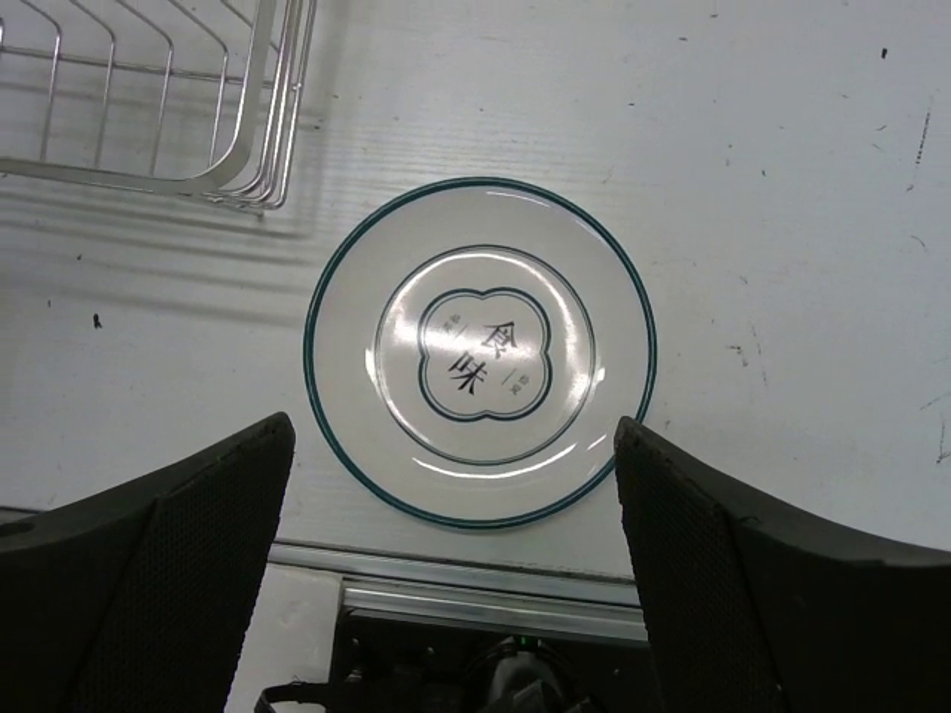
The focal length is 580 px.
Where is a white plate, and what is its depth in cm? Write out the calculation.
Location: (480, 340)
Edge pixels: (387, 501), (568, 203)
Apparent size = sqrt((568 - 387)^2 + (501 - 203)^2) = 349 px
Real size: about 18.2 cm
Depth = focal length * real size / apparent size = 580 * 18.2 / 349 = 30.2 cm
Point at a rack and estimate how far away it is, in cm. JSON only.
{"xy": [134, 95], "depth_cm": 32.1}
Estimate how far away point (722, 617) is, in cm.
8.4
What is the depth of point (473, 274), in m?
0.31
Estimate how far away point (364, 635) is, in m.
0.31
